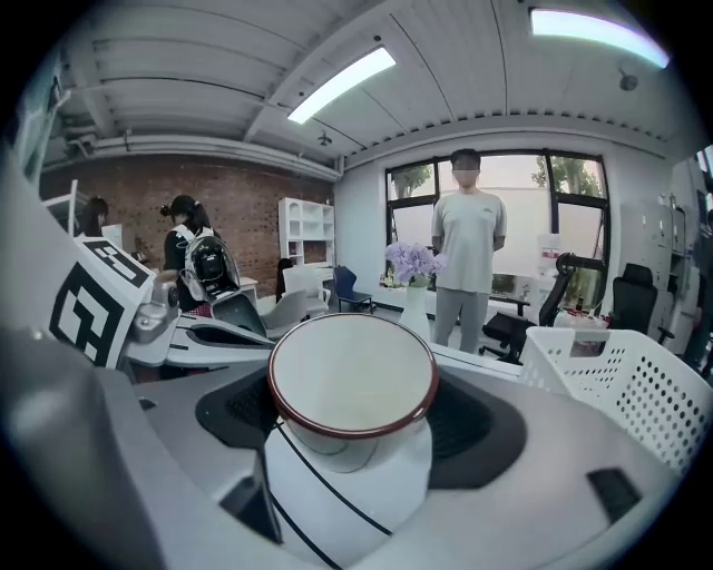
> Find the distance between the surface at (263, 224) and the camera. Measure in metres. A rough figure will do. Format: JSON
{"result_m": 2.4}
> Depth of the surface at (262, 307) from the viewer, in metres? A rough figure will do. Format: JSON
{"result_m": 2.5}
> How far is the surface at (489, 370) from where the picture was taken, in metres? A rough figure will do. Format: JSON
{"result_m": 0.3}
> What's the depth of the surface at (313, 302) in this frame, in metres? A rough figure will do. Format: JSON
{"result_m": 2.3}
> Which is the more distant of the surface at (291, 196) and the surface at (255, 344)? Format: JSON
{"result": "surface at (291, 196)"}
> What's the distance to the surface at (286, 176) from the camera position, in metres? A rough figure will do. Format: JSON
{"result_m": 2.5}
